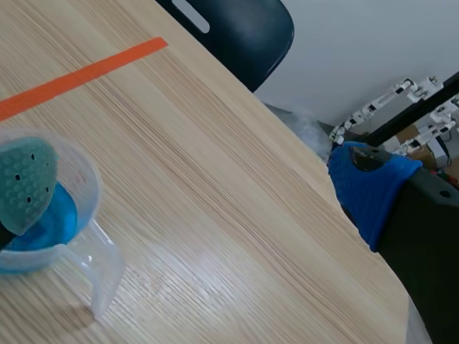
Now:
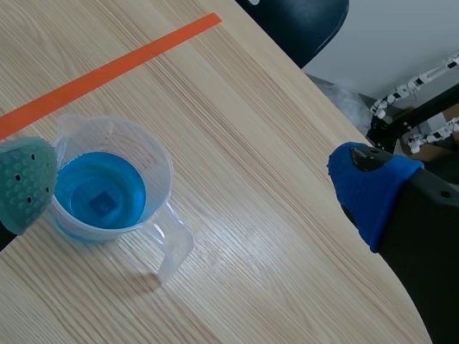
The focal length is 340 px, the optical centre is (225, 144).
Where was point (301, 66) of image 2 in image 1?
[253, 91]
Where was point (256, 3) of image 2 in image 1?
[206, 31]
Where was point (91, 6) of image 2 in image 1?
[27, 27]
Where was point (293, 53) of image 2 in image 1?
[245, 78]
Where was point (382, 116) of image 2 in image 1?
[341, 142]
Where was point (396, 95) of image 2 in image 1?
[352, 121]
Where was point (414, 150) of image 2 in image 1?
hidden
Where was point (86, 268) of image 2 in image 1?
[5, 305]
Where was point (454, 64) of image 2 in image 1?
[401, 90]
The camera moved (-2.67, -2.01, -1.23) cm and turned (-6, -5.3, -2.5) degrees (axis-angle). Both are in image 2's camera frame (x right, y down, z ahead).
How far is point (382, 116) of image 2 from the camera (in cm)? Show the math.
Same point in image 1: (341, 142)
Lens distortion: small
With the camera's turn undone = (341, 142) rotated by (6, 5.3, 2.5) degrees = (379, 111)
Parallax in y = 111 - 116 = -5 px, too small to triangulate
Depth ~ 171.9 cm
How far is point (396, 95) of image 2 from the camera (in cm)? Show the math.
Same point in image 1: (352, 121)
Lens distortion: small
With the camera's turn undone = (352, 121) rotated by (6, 5.3, 2.5) degrees = (393, 90)
Parallax in y = 90 - 95 = -5 px, too small to triangulate
Depth ~ 170.3 cm
